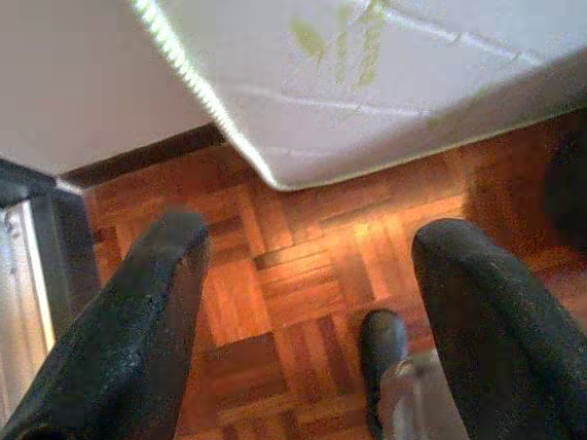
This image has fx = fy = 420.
**What's the z-distance of the surface at (x=41, y=34) from the camera?**
0.353 metres

**I want to know how far the surface at (x=368, y=394) is from the camera.**
0.635 metres

**I'd like the distance from the camera to the parquet floor seen at (x=292, y=276).**
0.679 metres

**Tell me the distance from the viewpoint to the surface at (x=423, y=61).**
0.332 metres

